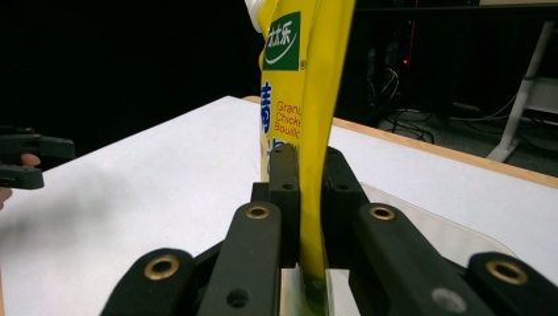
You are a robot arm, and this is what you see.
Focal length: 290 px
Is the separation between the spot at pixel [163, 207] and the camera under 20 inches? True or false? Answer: True.
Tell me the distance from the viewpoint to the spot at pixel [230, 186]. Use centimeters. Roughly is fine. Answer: 41 centimeters.
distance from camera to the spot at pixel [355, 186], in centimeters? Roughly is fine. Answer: 8 centimeters.
